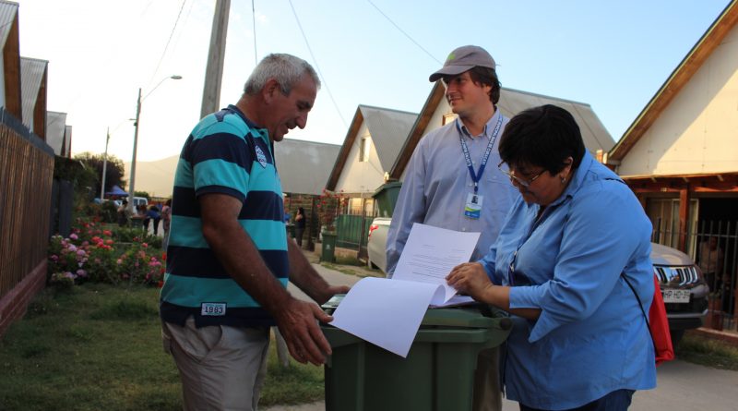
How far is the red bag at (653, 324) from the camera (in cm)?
208.4
